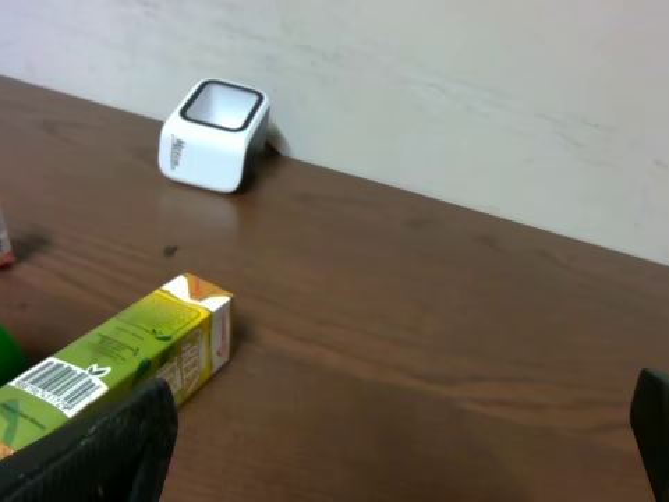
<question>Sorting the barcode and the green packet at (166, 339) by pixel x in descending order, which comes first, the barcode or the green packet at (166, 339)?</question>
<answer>the green packet</answer>
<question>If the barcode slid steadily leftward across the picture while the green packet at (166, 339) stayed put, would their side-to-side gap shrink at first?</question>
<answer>no</answer>
